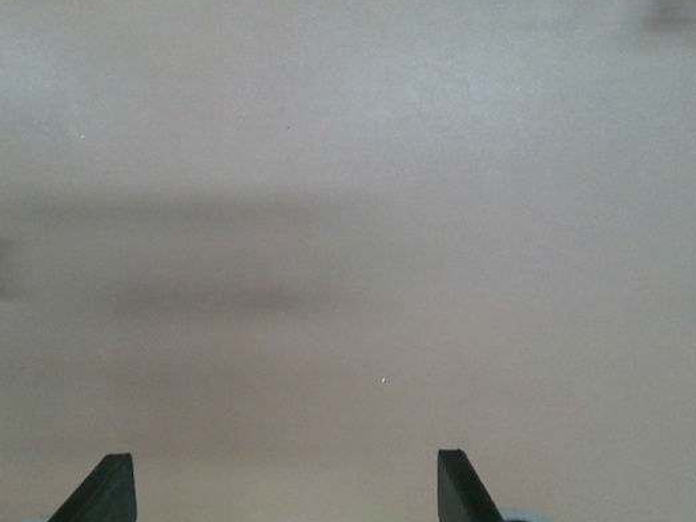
Taking 20 cm as the threshold, is point (626, 341) beyond it from the camera? True or false? true
How much more depth does point (616, 48) have than point (60, 517)? 42.0 cm
I'd like the distance from the camera to point (305, 330). 60.8 cm
Tell me the distance from the viewpoint to point (413, 457). 64.3 cm
How far back from the lens is point (181, 472)? 65.8 cm
what depth is point (153, 514) at 67.5 cm
